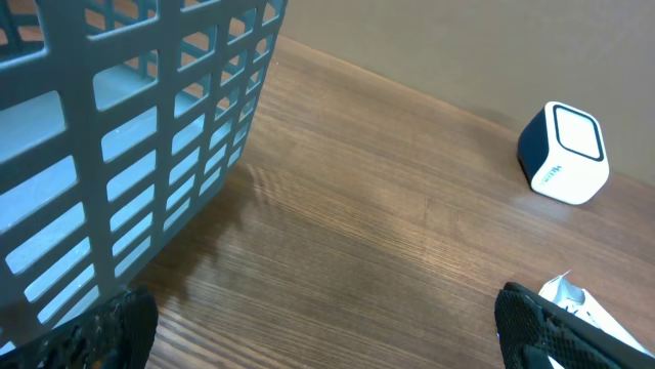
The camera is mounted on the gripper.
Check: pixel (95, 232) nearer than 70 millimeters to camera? no
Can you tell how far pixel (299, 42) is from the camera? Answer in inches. about 23 inches
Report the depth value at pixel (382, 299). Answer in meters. about 0.27 meters
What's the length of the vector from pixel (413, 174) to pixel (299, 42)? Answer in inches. about 13 inches
